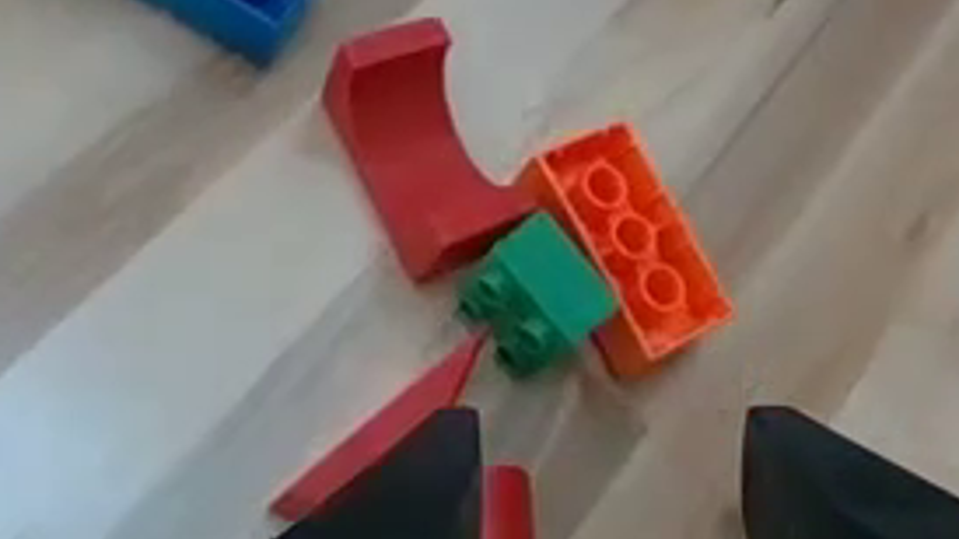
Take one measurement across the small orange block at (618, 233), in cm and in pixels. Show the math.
Real size: about 6.5 cm
Edge pixels: (572, 140), (677, 349)
Size in pixels = sqrt((677 - 572)^2 + (349 - 140)^2) = 234 px
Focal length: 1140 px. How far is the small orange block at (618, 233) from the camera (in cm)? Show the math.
Depth = focal length * real size / size in pixels = 1140 * 6.5 / 234 = 31.7 cm
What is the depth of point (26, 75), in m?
0.292
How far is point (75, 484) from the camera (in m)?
0.262
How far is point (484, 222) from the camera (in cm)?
29.7
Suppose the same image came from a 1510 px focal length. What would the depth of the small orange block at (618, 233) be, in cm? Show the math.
Depth = focal length * real size / size in pixels = 1510 * 6.5 / 234 = 41.9 cm
